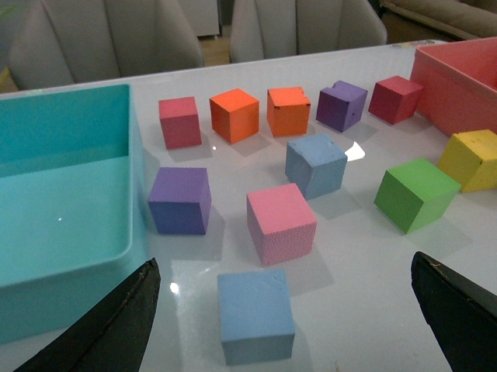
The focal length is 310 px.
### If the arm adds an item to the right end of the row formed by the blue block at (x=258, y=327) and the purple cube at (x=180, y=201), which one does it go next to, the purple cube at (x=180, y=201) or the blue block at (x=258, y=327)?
the blue block

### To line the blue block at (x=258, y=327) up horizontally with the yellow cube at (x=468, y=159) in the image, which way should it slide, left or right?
right

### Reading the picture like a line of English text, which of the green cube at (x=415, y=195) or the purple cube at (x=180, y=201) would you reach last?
the green cube

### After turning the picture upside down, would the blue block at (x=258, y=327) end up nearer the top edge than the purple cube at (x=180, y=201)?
yes

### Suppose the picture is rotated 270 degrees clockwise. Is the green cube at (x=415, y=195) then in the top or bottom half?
top

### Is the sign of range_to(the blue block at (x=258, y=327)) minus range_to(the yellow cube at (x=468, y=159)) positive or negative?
negative

